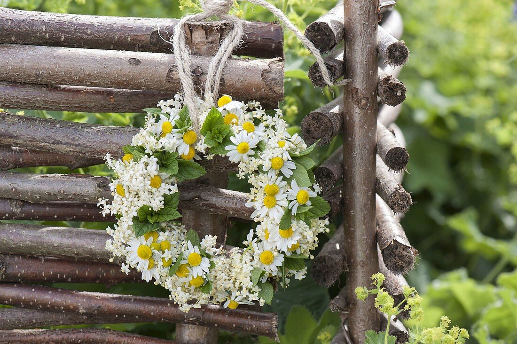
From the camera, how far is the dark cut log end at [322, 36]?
Approximately 49.4 centimetres.
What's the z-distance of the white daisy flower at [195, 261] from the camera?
Approximately 49.4 centimetres.
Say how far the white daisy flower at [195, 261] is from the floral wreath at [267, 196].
Approximately 6.4 centimetres.
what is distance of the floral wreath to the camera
Approximately 49.2 centimetres.
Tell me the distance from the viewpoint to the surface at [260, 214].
Approximately 49.3 centimetres.
